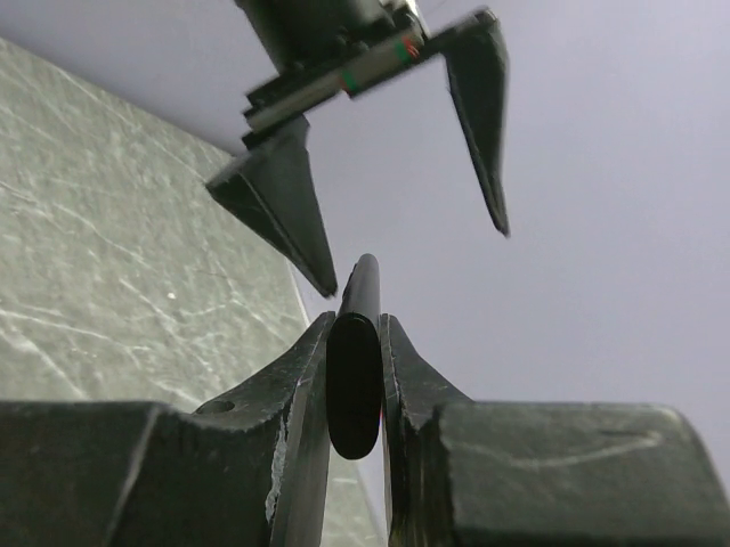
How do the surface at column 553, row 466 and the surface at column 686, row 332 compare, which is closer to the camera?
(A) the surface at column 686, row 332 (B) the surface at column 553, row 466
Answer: B
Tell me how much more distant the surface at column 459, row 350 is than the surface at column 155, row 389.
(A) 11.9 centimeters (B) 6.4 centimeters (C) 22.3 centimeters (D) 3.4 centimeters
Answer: C
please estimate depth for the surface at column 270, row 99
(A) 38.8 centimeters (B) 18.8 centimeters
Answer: B
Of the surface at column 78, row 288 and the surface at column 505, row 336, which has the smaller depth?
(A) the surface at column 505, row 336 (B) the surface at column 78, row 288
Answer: B
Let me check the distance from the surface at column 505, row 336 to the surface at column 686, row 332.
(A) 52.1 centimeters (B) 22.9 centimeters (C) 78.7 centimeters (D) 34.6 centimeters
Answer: B
